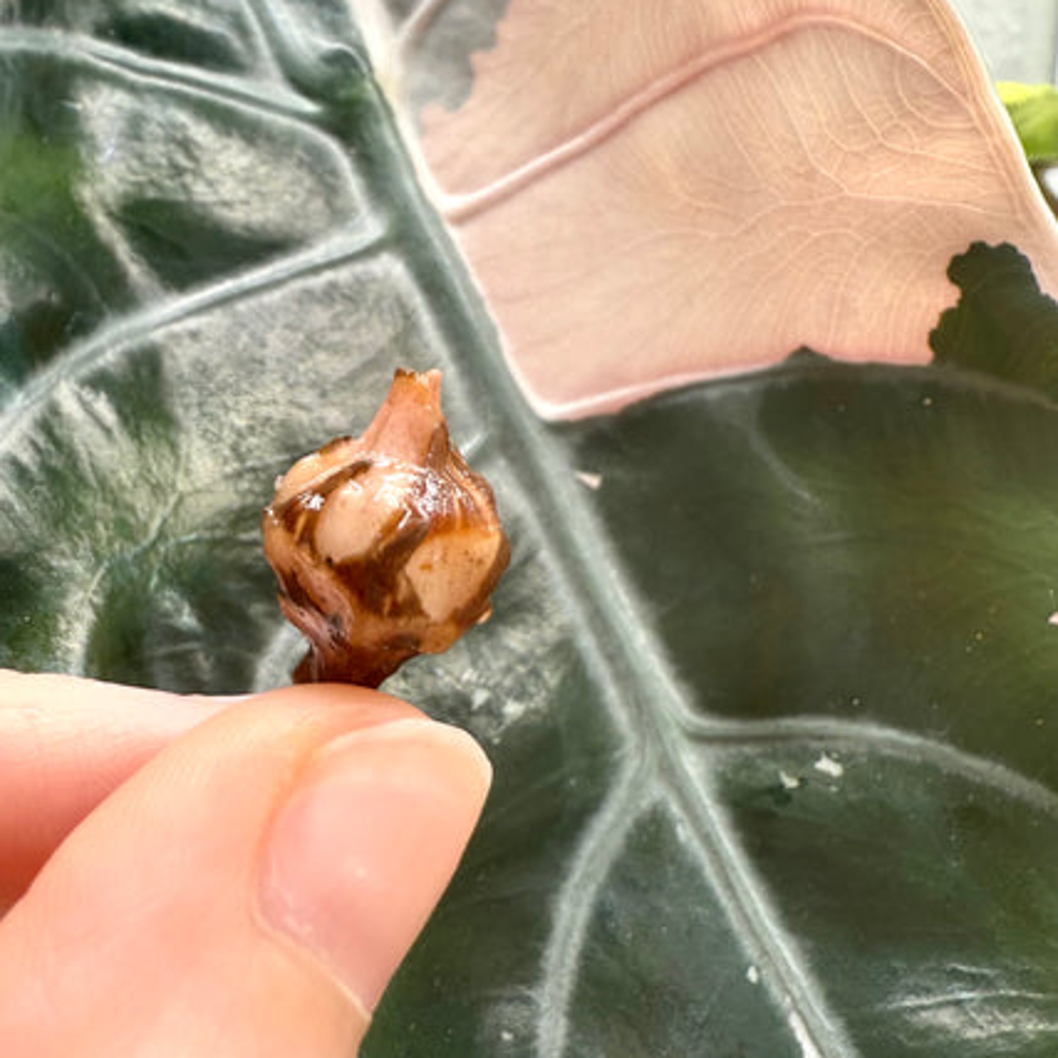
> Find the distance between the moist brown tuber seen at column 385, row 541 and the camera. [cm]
11.5
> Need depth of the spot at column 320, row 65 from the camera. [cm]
16.8
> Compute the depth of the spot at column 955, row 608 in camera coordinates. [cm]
14.6
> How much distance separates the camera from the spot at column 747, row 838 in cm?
14.6
